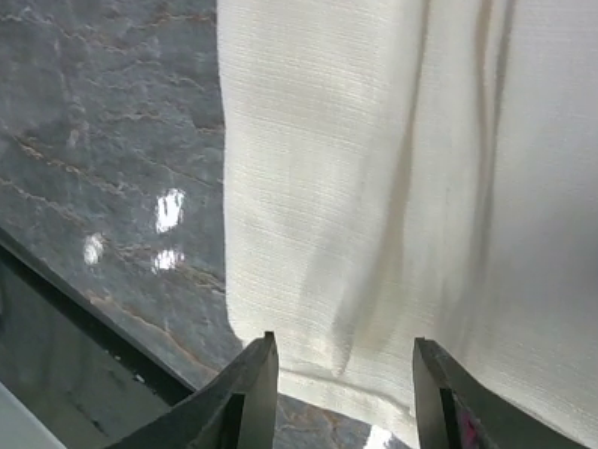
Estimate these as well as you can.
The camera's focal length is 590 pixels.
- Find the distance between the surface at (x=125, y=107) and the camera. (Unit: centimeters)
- 22.6 cm
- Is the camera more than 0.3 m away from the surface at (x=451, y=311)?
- no
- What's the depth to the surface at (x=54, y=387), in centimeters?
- 36.1 cm
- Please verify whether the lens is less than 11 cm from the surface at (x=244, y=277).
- no
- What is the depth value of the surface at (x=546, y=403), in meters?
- 0.148 m
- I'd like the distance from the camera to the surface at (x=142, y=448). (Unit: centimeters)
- 8.1 cm
